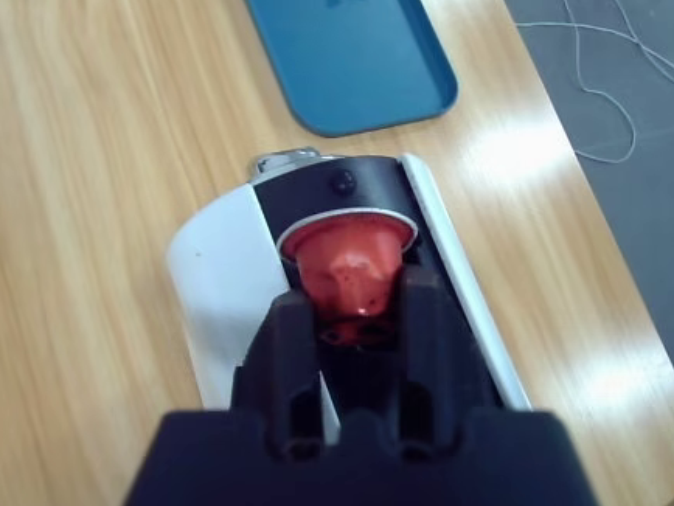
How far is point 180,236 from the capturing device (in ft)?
0.47

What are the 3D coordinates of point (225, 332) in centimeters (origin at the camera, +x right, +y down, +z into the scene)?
(-3.2, 2.3, 13.3)

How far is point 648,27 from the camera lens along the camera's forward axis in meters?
1.91

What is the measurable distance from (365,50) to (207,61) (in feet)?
0.46

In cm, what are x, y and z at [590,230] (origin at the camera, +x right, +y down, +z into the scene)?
(25.1, -2.2, 45.1)

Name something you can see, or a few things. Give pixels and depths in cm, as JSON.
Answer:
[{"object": "red capsule", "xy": [348, 264], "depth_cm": 11.9}]

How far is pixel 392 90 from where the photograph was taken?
434 mm

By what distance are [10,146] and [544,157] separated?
44.8cm

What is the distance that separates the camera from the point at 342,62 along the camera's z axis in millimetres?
427

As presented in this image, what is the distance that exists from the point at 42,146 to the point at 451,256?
314 millimetres

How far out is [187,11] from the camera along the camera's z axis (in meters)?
0.40

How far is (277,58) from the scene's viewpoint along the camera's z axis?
16.19 inches

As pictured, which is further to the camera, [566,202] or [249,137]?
[566,202]

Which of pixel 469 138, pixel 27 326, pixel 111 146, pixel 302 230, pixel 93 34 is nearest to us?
pixel 302 230

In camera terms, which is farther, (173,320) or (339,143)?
(339,143)

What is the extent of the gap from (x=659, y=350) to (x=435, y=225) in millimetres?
410

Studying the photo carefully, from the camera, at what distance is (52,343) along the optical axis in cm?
29.4

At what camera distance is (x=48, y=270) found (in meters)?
0.31
